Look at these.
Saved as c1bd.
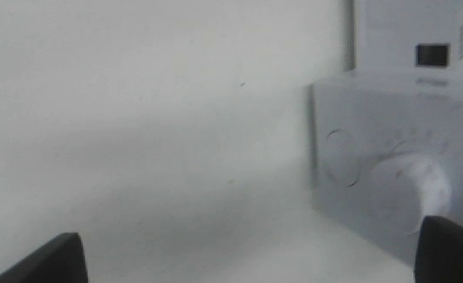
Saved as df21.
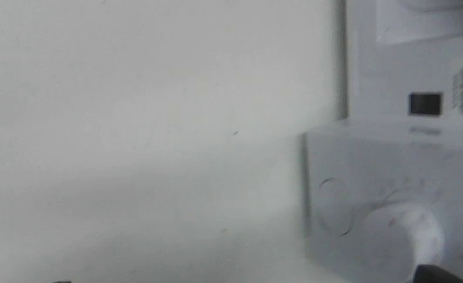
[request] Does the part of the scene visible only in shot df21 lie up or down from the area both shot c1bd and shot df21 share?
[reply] up
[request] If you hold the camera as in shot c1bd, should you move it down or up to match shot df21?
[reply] up
